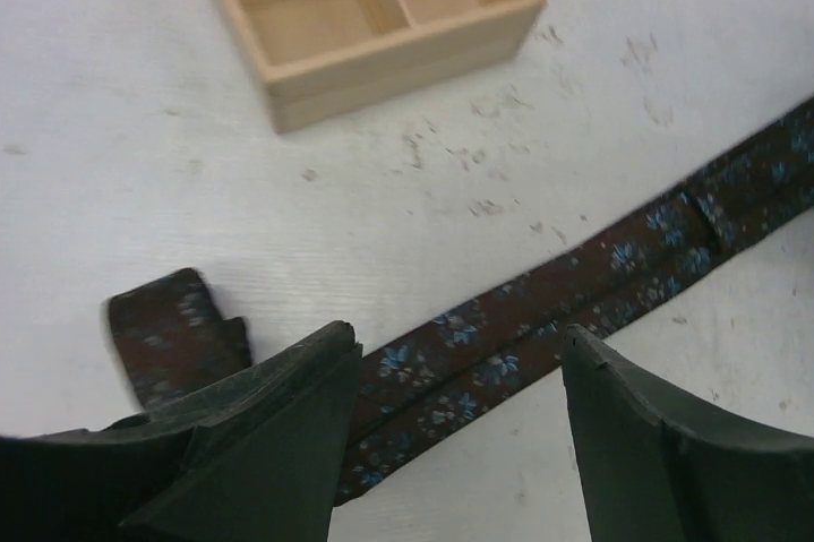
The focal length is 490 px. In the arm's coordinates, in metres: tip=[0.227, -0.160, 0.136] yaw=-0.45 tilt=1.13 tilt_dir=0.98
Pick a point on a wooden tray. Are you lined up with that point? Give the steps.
Wooden tray: at (337, 52)
Spot straight below the gripper: (401, 356)
Error right in the picture ≈ -0.044 m
Error up in the picture ≈ 0.137 m
Picture right, in the arm's axes = (cos(yaw), sin(yaw)) = (cos(-0.45), sin(-0.45)) = (0.900, -0.435)
Picture up, in the arm's axes = (-sin(yaw), cos(yaw)) = (0.435, 0.900)
Move = error right × picture right + error up × picture up = -0.044 × (0.900, -0.435) + 0.137 × (0.435, 0.900) = (0.020, 0.142) m
New position = tip + move = (0.227, -0.160) + (0.020, 0.142) = (0.247, -0.018) m
Distance to move = √(0.020² + 0.142²) = 0.143 m
Lined up (within 0.02 m)? 0.143 ≥ 0.02, so no
